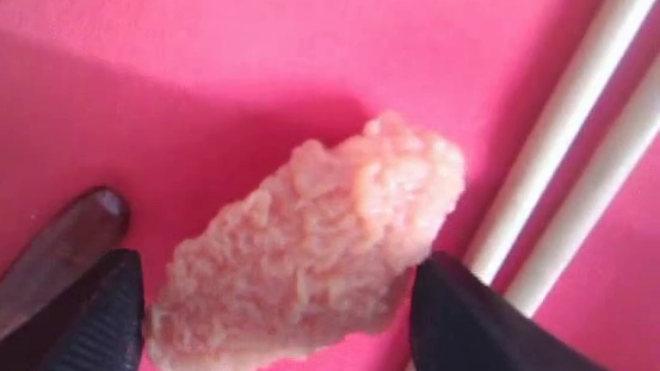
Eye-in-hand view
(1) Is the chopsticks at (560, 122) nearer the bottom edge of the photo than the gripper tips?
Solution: No
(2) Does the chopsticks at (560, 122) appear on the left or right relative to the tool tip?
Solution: Right
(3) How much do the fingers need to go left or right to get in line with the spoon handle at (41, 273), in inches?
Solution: Left: 2.1 inches
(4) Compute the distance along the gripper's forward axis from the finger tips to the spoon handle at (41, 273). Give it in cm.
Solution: 0.9 centimetres
